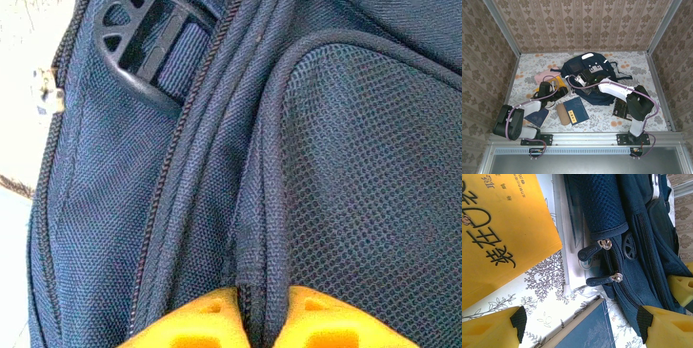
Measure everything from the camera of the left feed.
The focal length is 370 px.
Q: Give me the range from the camera to the bag at x=395, y=176. [mm]
A: 108 mm
Q: What distance is there between point x=74, y=50 and the bag at x=395, y=176 in mm?
A: 102 mm
Q: Distance from point x=238, y=213 to point x=23, y=42 in mm?
A: 128 mm
Q: Tell me which of point x=238, y=213 and point x=74, y=50 sits nearer to the lens.
A: point x=238, y=213
Q: Depth of point x=167, y=59 from the viewer in mm?
A: 105 mm
Q: How much extra distance from the camera does point x=23, y=42 have compared with point x=137, y=19 in mm?
A: 54 mm
Q: Is point x=322, y=67 farther from the camera than point x=282, y=309?
A: yes
Q: I'm wondering how far point x=322, y=67 is from point x=137, y=19. [mm]
A: 53 mm
